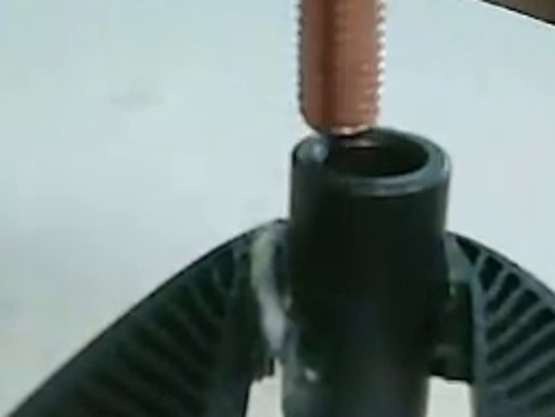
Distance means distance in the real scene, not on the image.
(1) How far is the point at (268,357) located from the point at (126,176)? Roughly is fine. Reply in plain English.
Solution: ~27 centimetres
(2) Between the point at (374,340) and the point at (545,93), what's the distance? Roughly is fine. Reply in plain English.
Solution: Straight line: 35 centimetres.
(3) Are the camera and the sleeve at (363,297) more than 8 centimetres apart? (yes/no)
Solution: yes
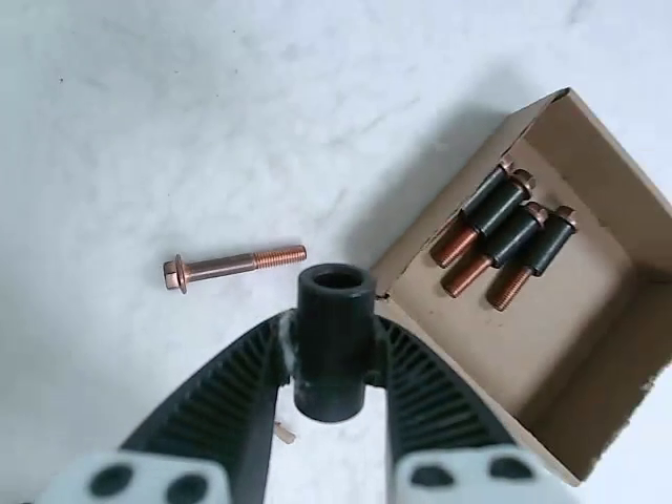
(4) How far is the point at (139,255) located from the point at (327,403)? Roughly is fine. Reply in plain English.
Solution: ~16 centimetres
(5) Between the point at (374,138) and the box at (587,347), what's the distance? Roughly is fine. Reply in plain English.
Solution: Straight line: 20 centimetres.
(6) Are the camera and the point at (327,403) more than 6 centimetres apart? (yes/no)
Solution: yes
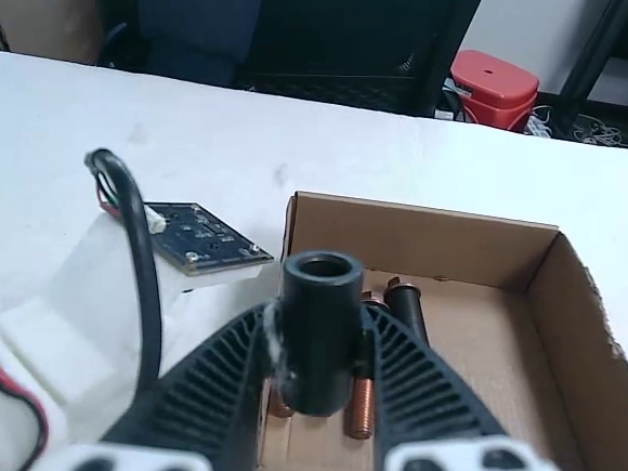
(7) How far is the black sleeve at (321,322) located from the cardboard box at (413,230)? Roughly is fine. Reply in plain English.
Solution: ~18 centimetres
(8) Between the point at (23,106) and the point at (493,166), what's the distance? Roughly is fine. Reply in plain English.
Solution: Straight line: 39 centimetres.
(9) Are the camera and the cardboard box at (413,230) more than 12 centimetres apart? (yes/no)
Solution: yes
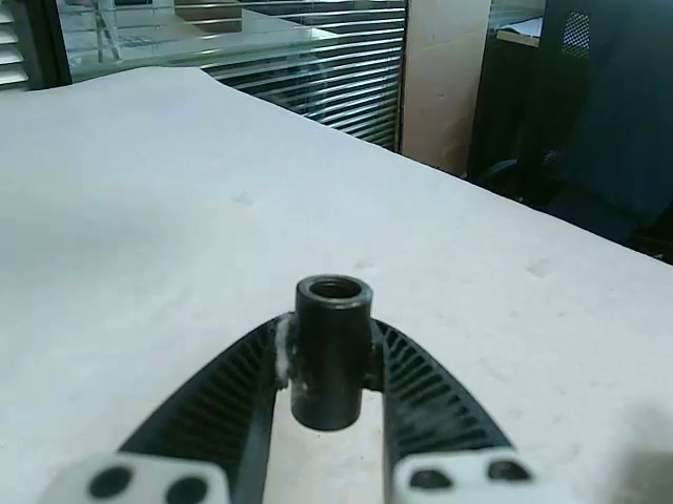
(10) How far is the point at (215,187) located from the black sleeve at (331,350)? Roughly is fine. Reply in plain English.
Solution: ~34 centimetres
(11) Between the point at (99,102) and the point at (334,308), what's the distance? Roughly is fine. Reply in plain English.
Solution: Straight line: 55 centimetres.
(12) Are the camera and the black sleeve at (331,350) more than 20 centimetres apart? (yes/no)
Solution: no
